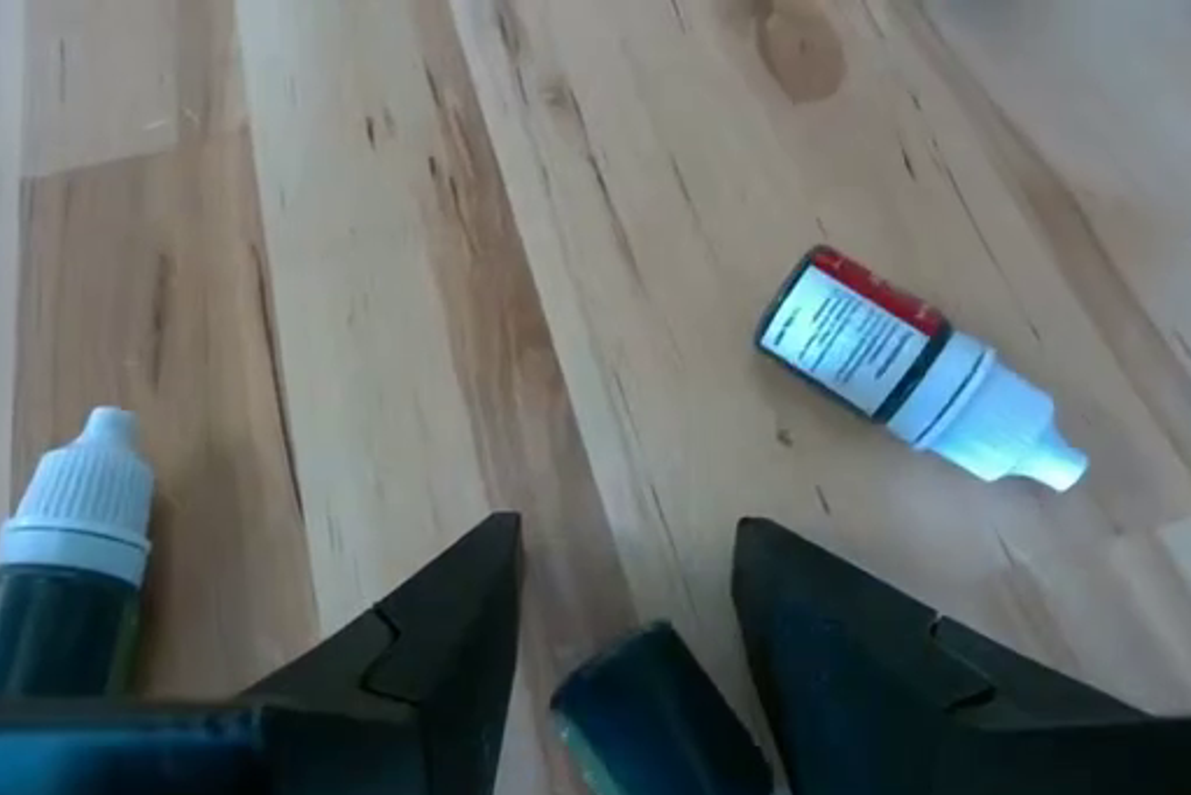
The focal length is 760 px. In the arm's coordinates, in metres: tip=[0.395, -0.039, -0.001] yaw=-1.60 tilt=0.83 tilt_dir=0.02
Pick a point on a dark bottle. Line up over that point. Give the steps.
Dark bottle: pixel (637, 714)
Spot straight below the gripper: (643, 560)
Error right in the image ≈ -0.002 m
Error up in the image ≈ -0.023 m
Image right, in the arm's axes = (cos(yaw), sin(yaw)) = (cos(-1.60), sin(-1.60)) = (-0.029, -1.000)
Image up, in the arm's axes = (-sin(yaw), cos(yaw)) = (1.000, -0.029)
Move = error right * image right + error up * image up = -0.002 * (-0.029, -1.000) + (-0.023) * (1.000, -0.029) = (-0.023, 0.003) m
New position = tip + move = (0.395, -0.039) + (-0.023, 0.003) = (0.372, -0.036) m
Distance to move = sqrt((-0.023)^2 + 0.003^2) = 0.023 m
Lined up to begin with (within 0.02 m)? 0.023 >= 0.02, so no
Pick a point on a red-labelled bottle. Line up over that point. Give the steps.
Red-labelled bottle: pixel (907, 371)
Spot straight below the gripper: (643, 560)
Error right in the image ≈ 0.035 m
Error up in the image ≈ 0.017 m
Image right, in the arm's axes = (cos(yaw), sin(yaw)) = (cos(-1.60), sin(-1.60)) = (-0.029, -1.000)
Image up, in the arm's axes = (-sin(yaw), cos(yaw)) = (1.000, -0.029)
Move = error right * image right + error up * image up = 0.035 * (-0.029, -1.000) + 0.017 * (1.000, -0.029) = (0.016, -0.035) m
New position = tip + move = (0.395, -0.039) + (0.016, -0.035) = (0.411, -0.074) m
Distance to move = sqrt(0.016^2 + (-0.035)^2) = 0.038 m
Lined up to begin with (within 0.02 m)? 0.038 >= 0.02, so no
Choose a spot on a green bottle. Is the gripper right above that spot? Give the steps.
Green bottle: pixel (45, 581)
Spot straight below the gripper: (643, 560)
Error right in the image ≈ -0.073 m
Error up in the image ≈ -0.009 m
Image right, in the arm's axes = (cos(yaw), sin(yaw)) = (cos(-1.60), sin(-1.60)) = (-0.029, -1.000)
Image up, in the arm's axes = (-sin(yaw), cos(yaw)) = (1.000, -0.029)
Move = error right * image right + error up * image up = -0.073 * (-0.029, -1.000) + (-0.009) * (1.000, -0.029) = (-0.007, 0.073) m
New position = tip + move = (0.395, -0.039) + (-0.007, 0.073) = (0.388, 0.034) m
Distance to move = sqrt((-0.007)^2 + 0.073^2) = 0.073 m
Lined up (within 0.02 m)? 0.073 >= 0.02, so no
